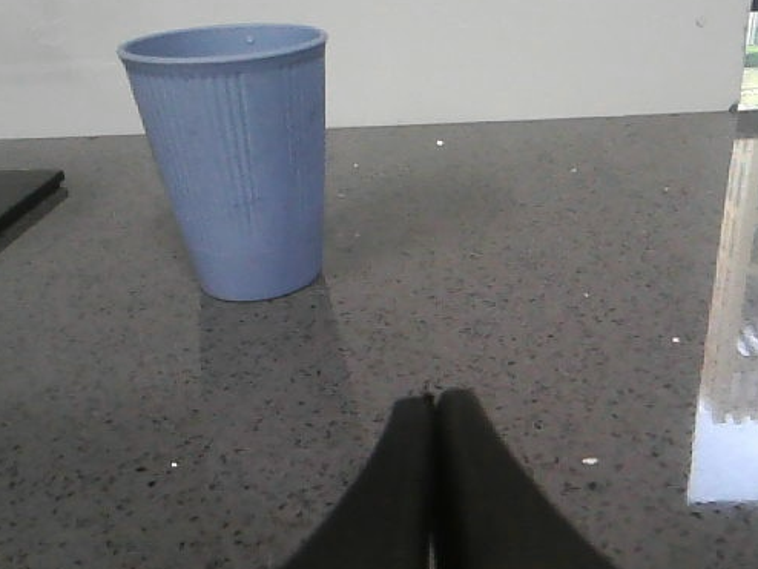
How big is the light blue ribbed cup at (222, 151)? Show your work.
Real size ≈ 12.2 cm
Opposite edges: (222, 26), (222, 298)
Size in the image = 298 - 26 = 272 px
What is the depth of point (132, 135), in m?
0.57
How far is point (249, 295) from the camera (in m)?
0.32
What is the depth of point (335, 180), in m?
0.47
